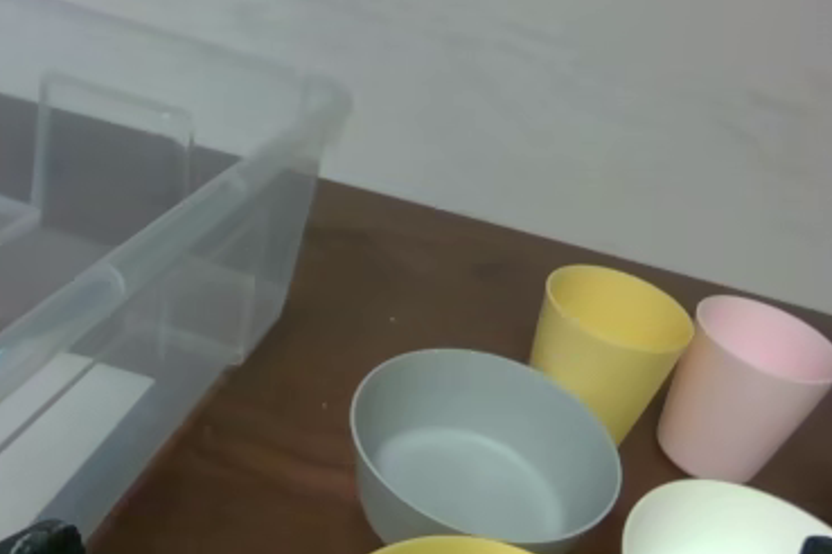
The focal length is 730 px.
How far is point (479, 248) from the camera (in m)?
0.57
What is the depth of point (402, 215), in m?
0.59
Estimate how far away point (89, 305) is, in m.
0.19
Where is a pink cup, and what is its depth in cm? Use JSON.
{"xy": [758, 370], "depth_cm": 34.3}
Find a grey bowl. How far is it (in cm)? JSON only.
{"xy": [488, 451], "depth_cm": 37.0}
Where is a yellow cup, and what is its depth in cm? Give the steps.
Pixel: (594, 359)
Opposite edges: (546, 300), (662, 383)
Size in the image = √((662 − 546)² + (383 − 300)²) = 143 px
True size ≈ 6.8 cm
Depth = focal length × true size ÷ size in the image = 730 × 6.8 ÷ 143 = 34.7 cm
